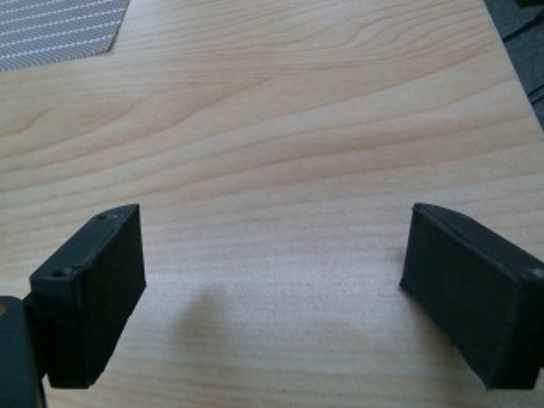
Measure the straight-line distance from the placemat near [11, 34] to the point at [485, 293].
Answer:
27.8 cm
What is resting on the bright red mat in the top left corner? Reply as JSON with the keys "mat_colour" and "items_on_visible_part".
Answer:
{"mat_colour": "grey with lighter lines, not bright red", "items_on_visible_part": []}
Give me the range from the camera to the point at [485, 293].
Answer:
6.6 cm
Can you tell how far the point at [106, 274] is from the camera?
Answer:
7.5 cm
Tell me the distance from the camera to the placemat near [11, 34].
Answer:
21.7 cm
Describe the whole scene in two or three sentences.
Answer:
The camera looks down at a light wooden tabletop with visible grain, and the area between the two dark gripper fingers is empty. Part of a grey patterned mat shows in the top left corner. Past the table's edge at the top right, a dark floor and some dark cables can be seen.
